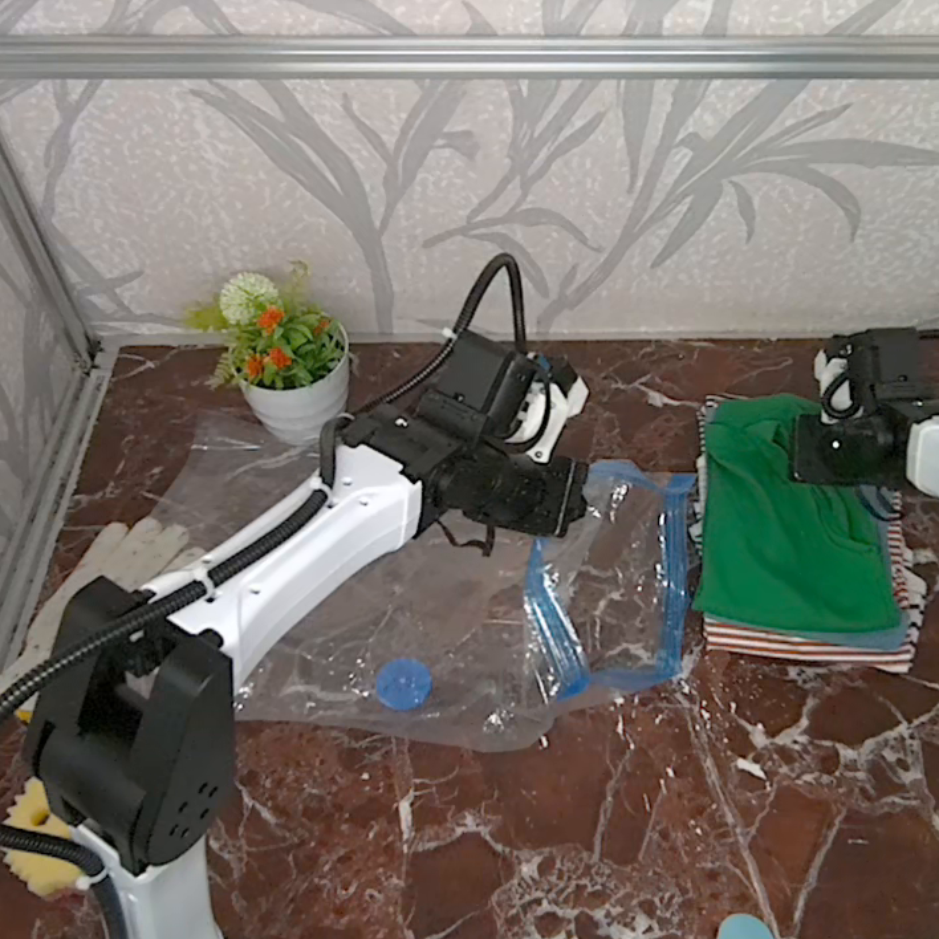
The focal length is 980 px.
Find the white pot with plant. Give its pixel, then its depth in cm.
(289, 362), 101.2 cm
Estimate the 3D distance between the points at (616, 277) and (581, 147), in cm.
18.9
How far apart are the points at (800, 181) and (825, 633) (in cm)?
50.6
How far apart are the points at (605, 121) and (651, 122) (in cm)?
5.0
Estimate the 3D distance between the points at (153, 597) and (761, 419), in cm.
74.4
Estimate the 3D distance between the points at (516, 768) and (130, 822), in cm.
46.9
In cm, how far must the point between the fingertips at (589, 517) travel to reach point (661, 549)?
13.6
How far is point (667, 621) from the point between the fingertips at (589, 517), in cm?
16.8
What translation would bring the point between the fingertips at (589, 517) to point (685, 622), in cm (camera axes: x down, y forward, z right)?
10.9, 8.3, 10.0
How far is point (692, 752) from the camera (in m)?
0.902
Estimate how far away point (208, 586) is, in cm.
50.2
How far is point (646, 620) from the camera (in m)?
0.986
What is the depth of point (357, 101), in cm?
102.2
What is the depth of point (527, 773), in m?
0.885
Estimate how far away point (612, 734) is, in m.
0.915
